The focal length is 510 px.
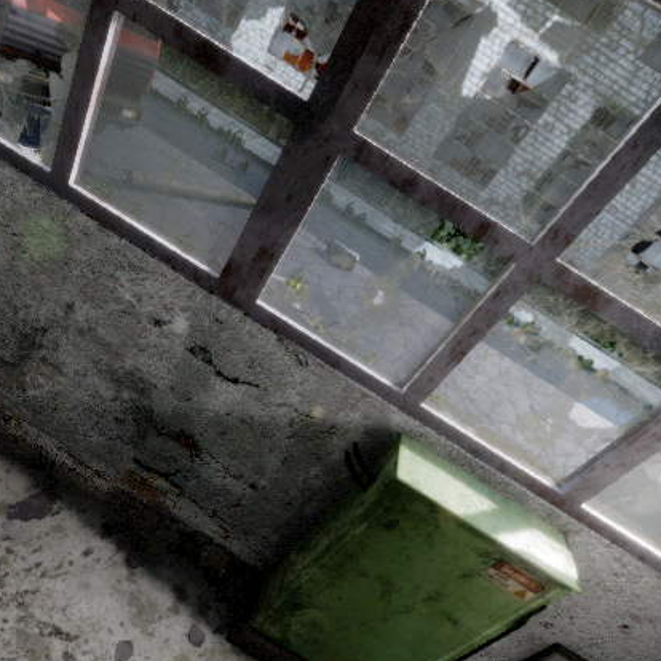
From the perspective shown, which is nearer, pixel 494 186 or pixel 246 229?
pixel 246 229

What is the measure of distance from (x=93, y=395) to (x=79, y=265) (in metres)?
1.11

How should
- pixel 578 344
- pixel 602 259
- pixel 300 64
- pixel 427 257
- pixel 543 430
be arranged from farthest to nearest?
1. pixel 602 259
2. pixel 300 64
3. pixel 578 344
4. pixel 427 257
5. pixel 543 430

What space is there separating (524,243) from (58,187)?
2933mm

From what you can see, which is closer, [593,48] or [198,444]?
[198,444]

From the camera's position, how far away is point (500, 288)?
314cm

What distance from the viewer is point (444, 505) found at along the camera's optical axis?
3194 mm

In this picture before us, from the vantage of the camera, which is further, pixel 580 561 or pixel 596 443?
pixel 596 443

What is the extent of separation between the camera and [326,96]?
2.87 metres

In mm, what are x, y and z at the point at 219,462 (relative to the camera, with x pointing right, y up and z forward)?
(-918, -1086, 4016)

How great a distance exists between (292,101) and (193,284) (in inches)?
50.2

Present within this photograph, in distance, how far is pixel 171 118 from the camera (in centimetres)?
1547

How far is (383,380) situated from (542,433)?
949 centimetres

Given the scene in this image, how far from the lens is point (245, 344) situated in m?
3.52

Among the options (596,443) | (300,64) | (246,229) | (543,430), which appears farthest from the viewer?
(300,64)

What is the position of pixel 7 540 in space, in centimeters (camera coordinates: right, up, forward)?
(-269, -175, 379)

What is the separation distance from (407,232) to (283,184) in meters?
17.1

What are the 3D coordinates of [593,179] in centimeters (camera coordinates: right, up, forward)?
(128, 73, 286)

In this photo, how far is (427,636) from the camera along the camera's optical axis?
3.73 meters

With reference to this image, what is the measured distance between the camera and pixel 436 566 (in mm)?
3429

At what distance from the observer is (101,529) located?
4.33 metres

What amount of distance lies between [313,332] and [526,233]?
2462 cm

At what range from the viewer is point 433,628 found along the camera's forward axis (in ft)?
12.1
